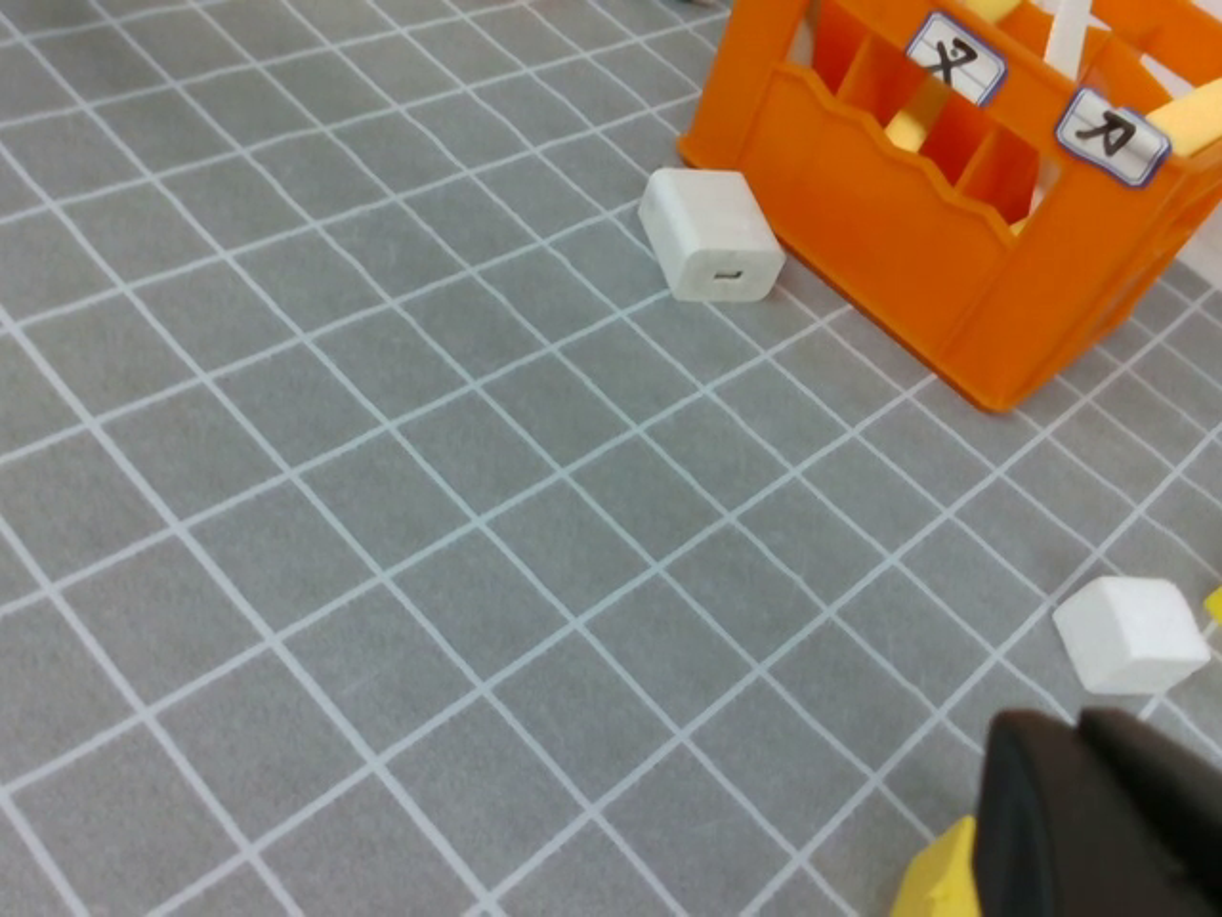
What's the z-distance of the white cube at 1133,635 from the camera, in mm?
About 396 mm
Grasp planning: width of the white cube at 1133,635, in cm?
About 4.5 cm
